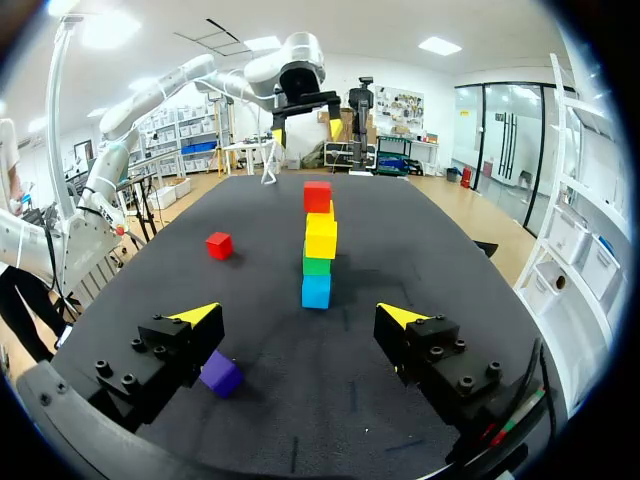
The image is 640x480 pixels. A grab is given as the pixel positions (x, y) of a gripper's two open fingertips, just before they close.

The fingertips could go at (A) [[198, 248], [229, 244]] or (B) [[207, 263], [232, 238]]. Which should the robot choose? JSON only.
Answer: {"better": "B", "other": "finger_hits_object"}

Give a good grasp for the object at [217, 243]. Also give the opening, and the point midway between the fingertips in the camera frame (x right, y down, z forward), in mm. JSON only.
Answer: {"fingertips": [[204, 251], [237, 248]], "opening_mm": 56, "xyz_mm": [-137, 29, 322]}

